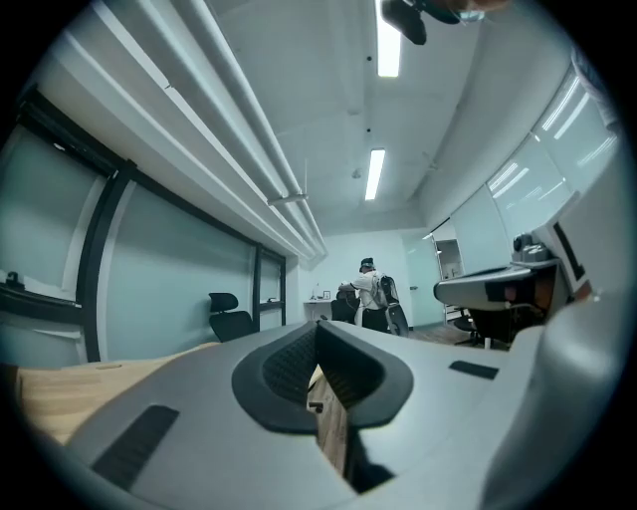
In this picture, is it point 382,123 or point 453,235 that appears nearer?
point 382,123

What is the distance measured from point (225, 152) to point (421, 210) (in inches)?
173.19

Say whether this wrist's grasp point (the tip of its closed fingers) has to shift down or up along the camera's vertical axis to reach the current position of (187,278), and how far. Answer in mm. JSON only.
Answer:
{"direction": "down", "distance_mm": 158}

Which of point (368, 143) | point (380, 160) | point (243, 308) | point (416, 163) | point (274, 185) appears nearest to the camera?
point (274, 185)

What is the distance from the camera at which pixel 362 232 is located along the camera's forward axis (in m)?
3.662

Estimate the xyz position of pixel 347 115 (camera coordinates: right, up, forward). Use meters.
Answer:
(0.403, 1.782, 1.526)

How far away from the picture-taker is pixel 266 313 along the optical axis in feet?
6.659

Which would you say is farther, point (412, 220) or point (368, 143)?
point (412, 220)

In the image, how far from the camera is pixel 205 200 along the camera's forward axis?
3.157ft

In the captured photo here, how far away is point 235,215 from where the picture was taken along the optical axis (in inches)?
48.49

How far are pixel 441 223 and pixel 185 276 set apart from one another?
438.4 cm

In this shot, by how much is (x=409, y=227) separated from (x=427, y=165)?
1574 millimetres

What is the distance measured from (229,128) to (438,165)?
11.592ft

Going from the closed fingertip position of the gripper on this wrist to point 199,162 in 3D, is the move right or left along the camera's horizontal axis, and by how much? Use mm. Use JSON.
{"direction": "left", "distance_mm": 810}

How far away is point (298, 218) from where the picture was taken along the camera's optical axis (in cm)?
186.2

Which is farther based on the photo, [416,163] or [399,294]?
[399,294]

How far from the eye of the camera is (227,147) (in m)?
0.745

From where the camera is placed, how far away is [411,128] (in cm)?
169.9

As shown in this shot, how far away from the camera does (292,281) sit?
103.72 inches

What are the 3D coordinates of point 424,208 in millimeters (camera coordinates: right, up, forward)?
(2789, 1118, 3319)

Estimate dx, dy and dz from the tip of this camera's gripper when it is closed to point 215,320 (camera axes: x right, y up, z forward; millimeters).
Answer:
(-769, -462, 832)

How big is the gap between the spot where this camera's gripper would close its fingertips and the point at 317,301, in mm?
2936

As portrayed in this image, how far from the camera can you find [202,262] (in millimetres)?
1122

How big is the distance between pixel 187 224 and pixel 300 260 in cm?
204.6

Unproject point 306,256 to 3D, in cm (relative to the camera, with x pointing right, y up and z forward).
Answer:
(-24.0, -10.5, 329.5)

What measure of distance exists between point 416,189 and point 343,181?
80.96 inches

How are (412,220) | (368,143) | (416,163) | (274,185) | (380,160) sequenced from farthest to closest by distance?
1. (412,220)
2. (416,163)
3. (368,143)
4. (380,160)
5. (274,185)
